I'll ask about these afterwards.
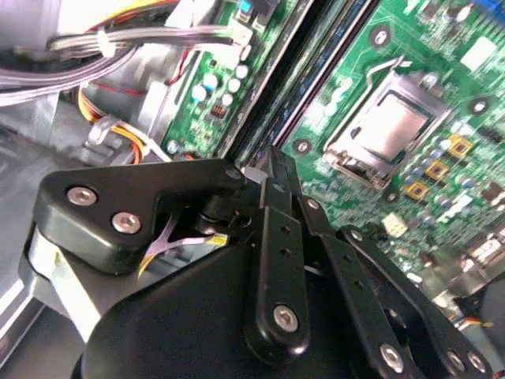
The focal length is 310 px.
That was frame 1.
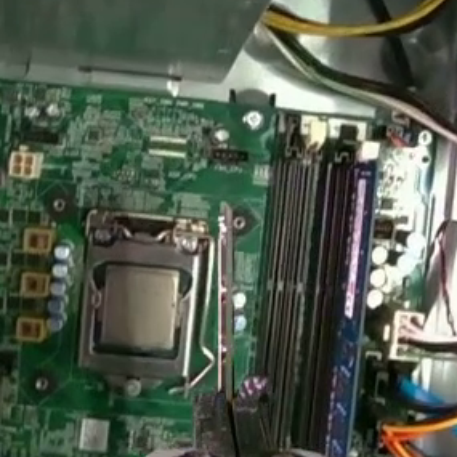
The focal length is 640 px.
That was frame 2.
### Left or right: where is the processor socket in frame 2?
left

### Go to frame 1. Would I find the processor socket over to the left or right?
right

